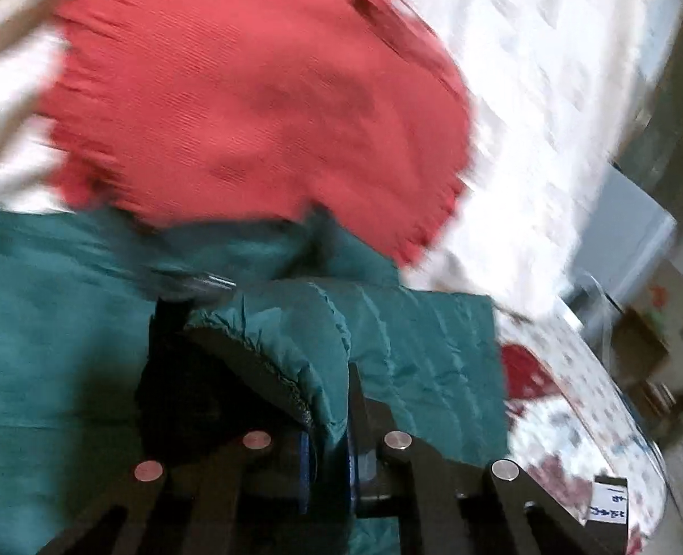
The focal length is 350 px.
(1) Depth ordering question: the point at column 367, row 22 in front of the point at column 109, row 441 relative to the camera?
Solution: Nope
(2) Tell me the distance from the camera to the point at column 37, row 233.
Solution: It's 168mm away.
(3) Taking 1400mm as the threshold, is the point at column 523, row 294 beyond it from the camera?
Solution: Nope
